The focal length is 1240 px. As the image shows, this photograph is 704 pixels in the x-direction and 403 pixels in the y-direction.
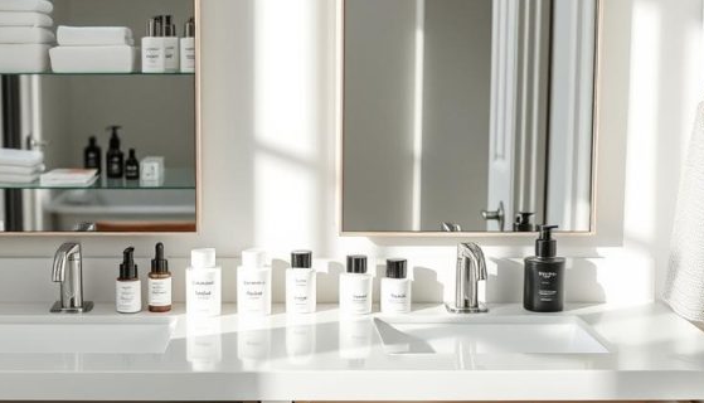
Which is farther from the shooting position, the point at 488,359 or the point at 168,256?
the point at 168,256

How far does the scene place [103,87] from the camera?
8.03 feet

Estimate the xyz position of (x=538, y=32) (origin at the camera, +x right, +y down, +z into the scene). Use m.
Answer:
(0.37, -0.34, 2.52)

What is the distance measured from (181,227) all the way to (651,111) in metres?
0.98

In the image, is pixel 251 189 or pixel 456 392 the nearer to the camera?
pixel 456 392

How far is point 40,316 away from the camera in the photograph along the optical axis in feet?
7.77

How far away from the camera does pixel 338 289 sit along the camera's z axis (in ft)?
8.42

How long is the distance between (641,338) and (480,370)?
41 cm

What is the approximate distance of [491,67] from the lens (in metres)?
2.51

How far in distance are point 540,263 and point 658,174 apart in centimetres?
33

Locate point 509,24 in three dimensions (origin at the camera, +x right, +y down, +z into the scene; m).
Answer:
(0.31, -0.35, 2.51)

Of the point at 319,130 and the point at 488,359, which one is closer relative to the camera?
the point at 488,359

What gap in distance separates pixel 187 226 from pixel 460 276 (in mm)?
558

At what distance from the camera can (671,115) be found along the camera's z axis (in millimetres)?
2569

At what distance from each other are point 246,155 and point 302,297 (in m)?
0.33

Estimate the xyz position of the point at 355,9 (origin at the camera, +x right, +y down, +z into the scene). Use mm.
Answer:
(6, -379, 2485)

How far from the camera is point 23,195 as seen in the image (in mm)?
2482

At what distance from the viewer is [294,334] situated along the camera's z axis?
2260mm

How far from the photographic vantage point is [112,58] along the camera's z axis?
244 cm

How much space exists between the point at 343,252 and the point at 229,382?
64 cm

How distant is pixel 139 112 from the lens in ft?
8.08
